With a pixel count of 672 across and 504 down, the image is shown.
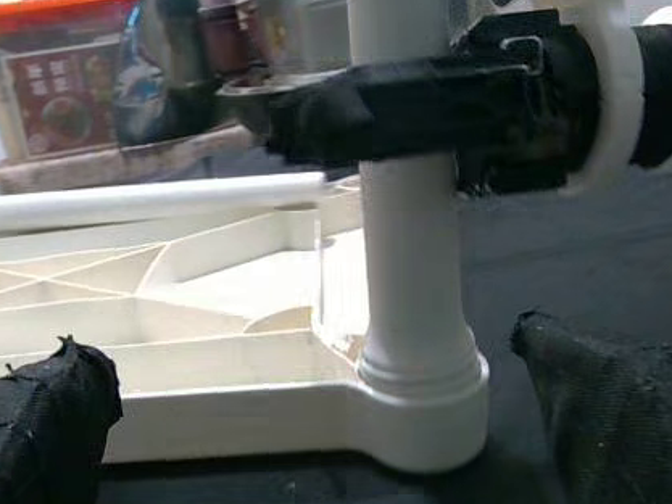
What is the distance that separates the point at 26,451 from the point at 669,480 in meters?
0.07

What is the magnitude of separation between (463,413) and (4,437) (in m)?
0.21

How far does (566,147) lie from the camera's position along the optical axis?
8.69 inches

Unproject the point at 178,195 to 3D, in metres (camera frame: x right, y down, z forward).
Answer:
(-0.128, -0.045, 0.523)

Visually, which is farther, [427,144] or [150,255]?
[150,255]

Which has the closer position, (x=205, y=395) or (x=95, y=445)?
(x=95, y=445)

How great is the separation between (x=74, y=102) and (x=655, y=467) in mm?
1232

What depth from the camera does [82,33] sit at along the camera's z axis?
1134 mm

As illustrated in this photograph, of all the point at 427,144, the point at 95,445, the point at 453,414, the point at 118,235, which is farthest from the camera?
the point at 118,235

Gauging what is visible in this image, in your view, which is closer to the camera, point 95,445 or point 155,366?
point 95,445

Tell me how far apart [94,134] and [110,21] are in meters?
0.20

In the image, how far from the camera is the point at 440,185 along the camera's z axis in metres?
0.23

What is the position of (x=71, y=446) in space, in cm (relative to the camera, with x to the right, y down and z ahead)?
(-3.4, 2.5, 8.0)

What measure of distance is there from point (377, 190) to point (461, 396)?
8.5 cm

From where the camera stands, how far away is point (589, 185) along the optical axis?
234mm

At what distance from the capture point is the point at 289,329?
30.8cm

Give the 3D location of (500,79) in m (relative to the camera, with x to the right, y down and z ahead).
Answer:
(0.048, -0.050, 0.200)

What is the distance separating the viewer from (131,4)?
1141mm

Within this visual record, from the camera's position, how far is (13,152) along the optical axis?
45.88 inches

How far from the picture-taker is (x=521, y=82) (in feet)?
0.67

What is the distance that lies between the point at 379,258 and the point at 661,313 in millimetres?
204

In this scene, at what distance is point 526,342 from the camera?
0.11 m

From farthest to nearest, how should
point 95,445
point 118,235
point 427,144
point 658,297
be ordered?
point 118,235, point 658,297, point 427,144, point 95,445
